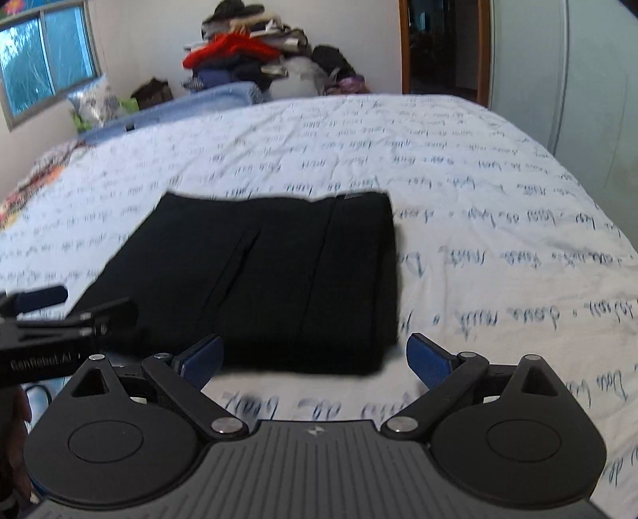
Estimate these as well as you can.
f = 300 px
[request] depth from camera for the surface at (89, 107)
(in metres) Reply in plain English.
[reply] Approximately 1.618 m.
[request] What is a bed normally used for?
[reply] Sleeping or resting.
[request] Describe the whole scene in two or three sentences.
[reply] A folded black cloth item lies on a bed covered with a white sheet printed with handwriting-like text. A black gripper with blue-tipped jaws is in the foreground. Behind the bed there is a pile of clothes, with a window on the left and a doorway toward the right.
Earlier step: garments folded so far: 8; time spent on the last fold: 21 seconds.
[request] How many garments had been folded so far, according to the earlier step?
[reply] 8 garments had been folded so far.
[request] Quick one: how much further out is the surface at (383, 82) than the point at (271, 272) in metres? Reply in plain English.
[reply] 1.926 m farther.
[request] the surface at (414, 387) vs the surface at (138, 76), which is further away
Reply in plain English.
[reply] The surface at (138, 76), I'd say.
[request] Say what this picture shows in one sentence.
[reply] A gripper is in front of a bed with a folded black garment lying on a white sheet covered in blue writing.
